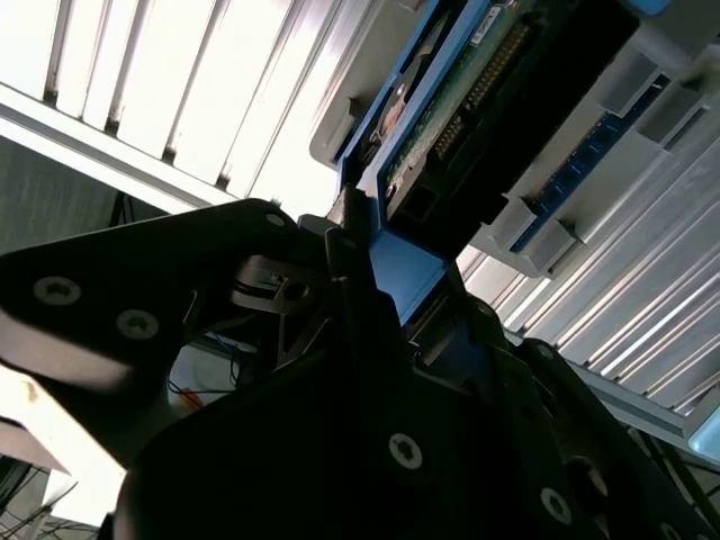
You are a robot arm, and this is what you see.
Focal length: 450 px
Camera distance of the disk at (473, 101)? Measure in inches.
~4.4 in

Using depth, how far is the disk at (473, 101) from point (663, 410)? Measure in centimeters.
~46.4 cm

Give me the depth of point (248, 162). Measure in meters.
~0.309 m

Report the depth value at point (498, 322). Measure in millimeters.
~119 mm

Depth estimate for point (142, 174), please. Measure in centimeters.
~31.6 cm

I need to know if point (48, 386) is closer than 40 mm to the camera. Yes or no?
No

